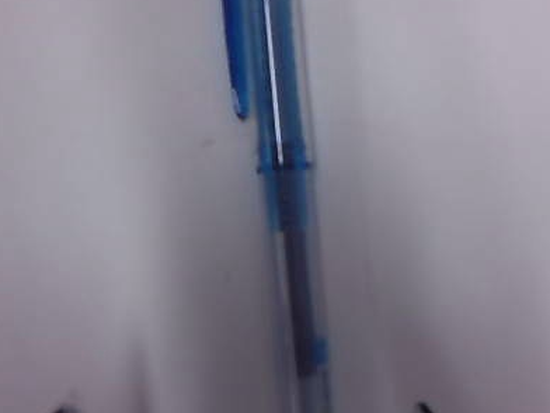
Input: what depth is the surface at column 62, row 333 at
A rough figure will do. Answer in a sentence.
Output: As far as I can tell, the surface at column 62, row 333 is 152 mm from the camera.
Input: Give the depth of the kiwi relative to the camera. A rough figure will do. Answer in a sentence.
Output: I can't answer that: there isn't a kiwi in the photo.
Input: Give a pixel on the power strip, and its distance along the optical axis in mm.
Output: I can't tell, because I don't see any power strip.
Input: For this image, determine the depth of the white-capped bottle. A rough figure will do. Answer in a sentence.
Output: No white-capped bottle in view, so I can't say.
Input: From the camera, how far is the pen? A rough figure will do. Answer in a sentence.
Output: The image puts the pen at a depth of 144 mm.
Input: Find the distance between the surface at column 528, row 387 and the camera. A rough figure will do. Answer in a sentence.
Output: From the viewpoint of this photo, the surface at column 528, row 387 is 143 mm away.
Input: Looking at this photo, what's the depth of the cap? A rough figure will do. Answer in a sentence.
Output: In camera coordinates, the cap has a depth of 136 mm.
